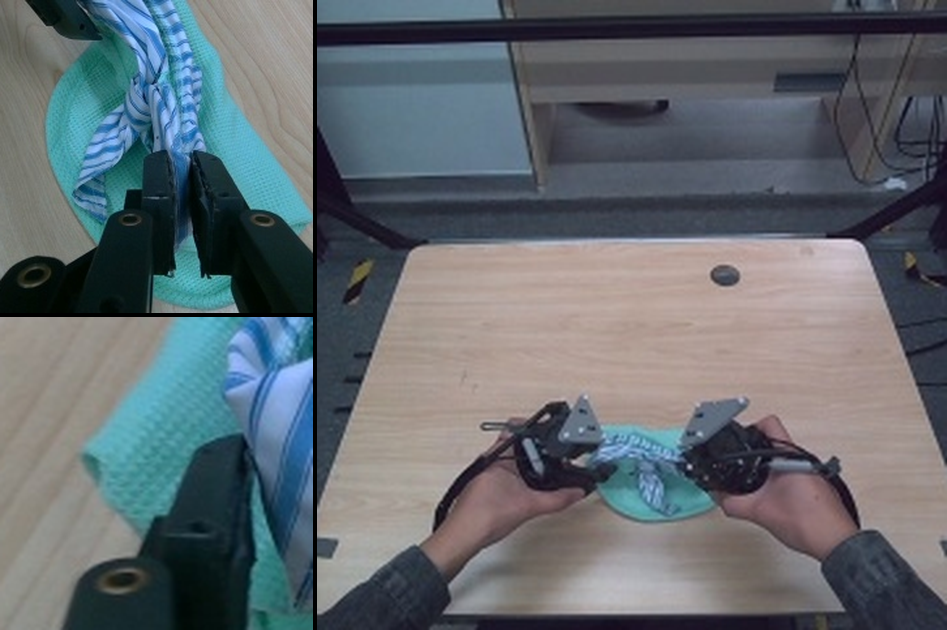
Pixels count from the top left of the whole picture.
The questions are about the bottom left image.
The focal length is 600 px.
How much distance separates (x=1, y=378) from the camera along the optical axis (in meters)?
0.187

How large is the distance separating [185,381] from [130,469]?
0.024 metres

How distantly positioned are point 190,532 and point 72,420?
0.109 metres

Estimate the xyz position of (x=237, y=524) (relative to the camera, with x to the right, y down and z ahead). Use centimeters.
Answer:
(1.1, 0.7, 7.8)

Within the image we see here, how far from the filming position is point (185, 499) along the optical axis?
81 mm

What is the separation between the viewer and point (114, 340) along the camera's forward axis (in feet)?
0.594

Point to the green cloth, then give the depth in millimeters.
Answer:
(179, 397), 135 millimeters

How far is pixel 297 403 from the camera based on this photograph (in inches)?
3.30

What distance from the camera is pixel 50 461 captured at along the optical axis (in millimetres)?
174

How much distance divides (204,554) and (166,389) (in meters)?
0.071

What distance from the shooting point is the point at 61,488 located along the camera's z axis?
6.72 inches

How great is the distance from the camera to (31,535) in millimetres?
169

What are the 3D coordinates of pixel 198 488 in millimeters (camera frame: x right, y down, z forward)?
(6, 2, 83)

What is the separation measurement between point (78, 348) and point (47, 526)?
5.4 cm

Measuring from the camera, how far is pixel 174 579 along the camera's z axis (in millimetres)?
74
